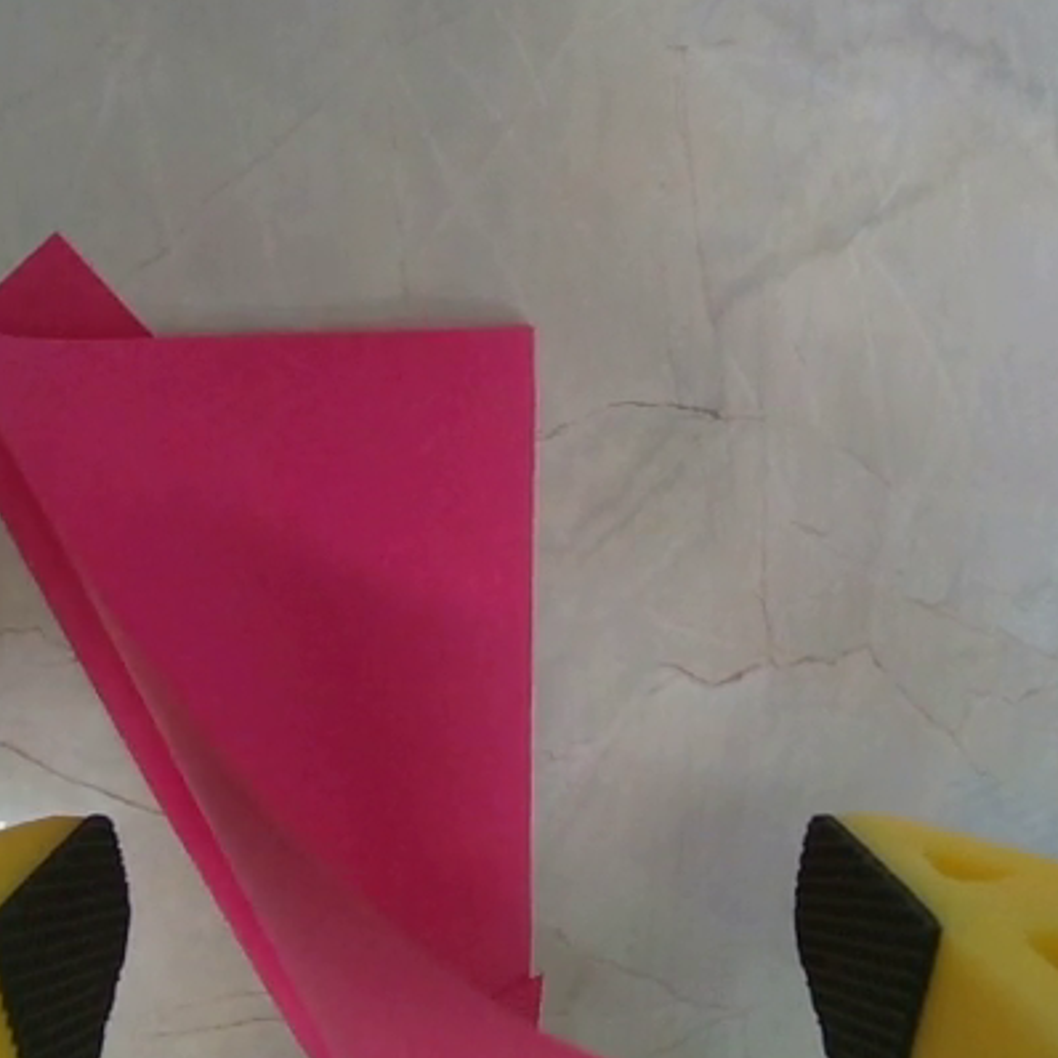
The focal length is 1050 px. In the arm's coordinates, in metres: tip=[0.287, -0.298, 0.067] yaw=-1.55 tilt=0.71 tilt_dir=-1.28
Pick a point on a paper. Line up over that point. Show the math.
Paper: at (267, 525)
Spot straight below the gripper: (221, 690)
Offset right in the picture ≈ 0.008 m
Offset up in the picture ≈ 0.020 m
Picture right, in the arm's axes = (cos(yaw), sin(yaw)) = (cos(-1.55), sin(-1.55)) = (0.021, -1.000)
Picture up, in the arm's axes = (-sin(yaw), cos(yaw)) = (1.000, 0.021)
Move = offset right × picture right + offset up × picture up = 0.008 × (0.021, -1.000) + 0.020 × (1.000, 0.021) = (0.020, -0.008) m
New position = tip + move = (0.287, -0.298) + (0.020, -0.008) = (0.307, -0.306) m
Length of the move = √(0.020² + (-0.008)²) = 0.022 m
Lined up before moving (within 0.02 m)? 0.022 ≥ 0.02, so no
